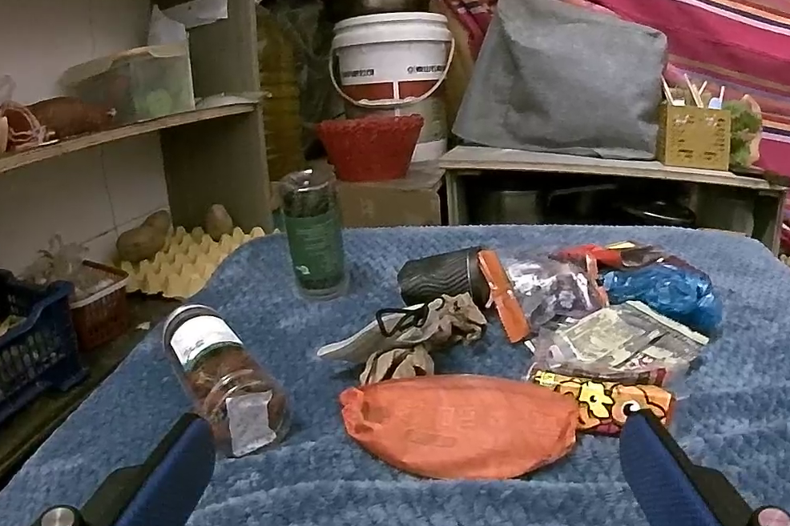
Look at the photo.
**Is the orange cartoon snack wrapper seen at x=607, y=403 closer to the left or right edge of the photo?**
right

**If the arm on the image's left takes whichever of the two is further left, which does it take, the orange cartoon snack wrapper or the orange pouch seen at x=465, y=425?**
the orange pouch

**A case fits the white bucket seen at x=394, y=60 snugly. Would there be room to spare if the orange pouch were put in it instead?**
yes

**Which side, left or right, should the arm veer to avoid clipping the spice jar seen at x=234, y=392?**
right

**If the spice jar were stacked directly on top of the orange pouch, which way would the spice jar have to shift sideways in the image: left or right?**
right

